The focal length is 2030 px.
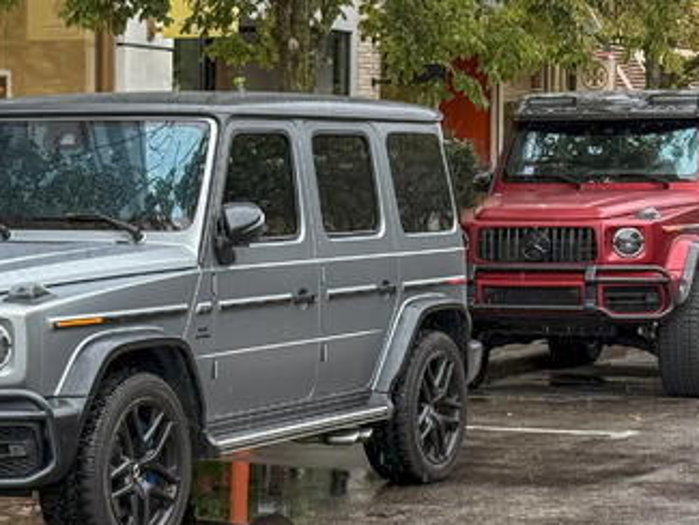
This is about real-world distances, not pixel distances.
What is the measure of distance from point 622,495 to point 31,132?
11.5ft

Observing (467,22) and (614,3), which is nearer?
(467,22)

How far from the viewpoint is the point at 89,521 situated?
804 cm

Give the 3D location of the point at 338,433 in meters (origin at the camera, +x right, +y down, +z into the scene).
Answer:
(-0.05, 0.84, 10.05)

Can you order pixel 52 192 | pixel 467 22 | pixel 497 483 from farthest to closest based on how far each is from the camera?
pixel 467 22
pixel 497 483
pixel 52 192

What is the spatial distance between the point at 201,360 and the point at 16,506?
1685 millimetres

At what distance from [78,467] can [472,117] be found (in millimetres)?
24307

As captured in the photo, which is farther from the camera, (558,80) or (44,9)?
(558,80)

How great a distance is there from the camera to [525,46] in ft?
61.4

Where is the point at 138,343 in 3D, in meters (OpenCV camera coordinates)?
(-0.86, 0.33, 8.29)

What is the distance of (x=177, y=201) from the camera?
29.7ft

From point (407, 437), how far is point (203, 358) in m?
1.83

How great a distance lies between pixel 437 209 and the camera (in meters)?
11.1

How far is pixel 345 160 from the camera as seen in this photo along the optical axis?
10270 millimetres

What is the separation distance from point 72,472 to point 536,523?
245cm

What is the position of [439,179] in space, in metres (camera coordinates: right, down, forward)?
(0.50, -0.46, 11.23)

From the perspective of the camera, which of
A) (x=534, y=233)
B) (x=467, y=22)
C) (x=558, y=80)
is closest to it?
(x=534, y=233)

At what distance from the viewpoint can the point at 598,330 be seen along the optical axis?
14.7 meters

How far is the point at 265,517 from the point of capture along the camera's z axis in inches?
382

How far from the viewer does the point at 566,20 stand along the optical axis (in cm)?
1891

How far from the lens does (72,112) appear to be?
9.32 meters

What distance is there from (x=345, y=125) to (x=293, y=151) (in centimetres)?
61

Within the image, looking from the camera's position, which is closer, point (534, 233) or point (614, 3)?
point (534, 233)
